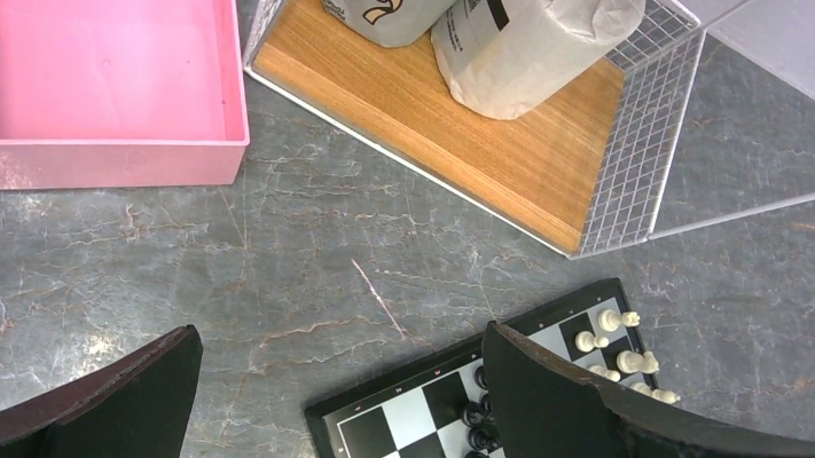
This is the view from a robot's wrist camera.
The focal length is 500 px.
1. State the distance between the gripper fingertips and the board near (x=388, y=428). Measure in millimeters.
198 mm
2. Along the tool's pointing axis, how far past the tip is the pink box near (x=73, y=92)? Measure in millimeters.
204 mm
3. Left or right of the gripper: the pink box near (x=73, y=92)?
Left
4. How far forward of the tool tip is the black pawn near (x=483, y=441), along the tool axis? Measure in millimeters.
49 mm
5. can u tell if the black pawn near (x=483, y=441) is left or right of gripper
Right
